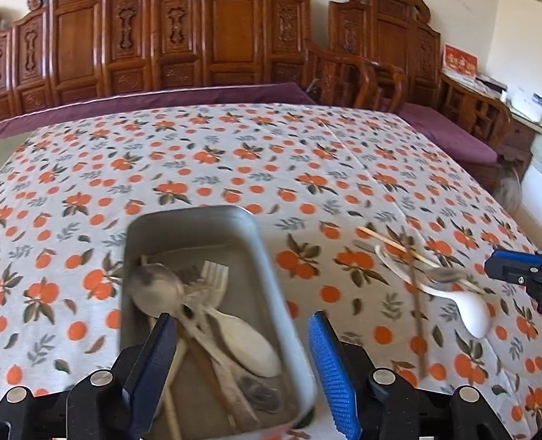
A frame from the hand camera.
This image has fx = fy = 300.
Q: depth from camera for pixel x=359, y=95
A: Around 34.1 in
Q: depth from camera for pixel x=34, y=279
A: Around 10.1 in
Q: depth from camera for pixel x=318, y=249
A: Around 13.4 in
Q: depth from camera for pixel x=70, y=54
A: Around 38.9 in
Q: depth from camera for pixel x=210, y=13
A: Around 42.5 in
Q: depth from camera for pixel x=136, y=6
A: Around 38.6 in
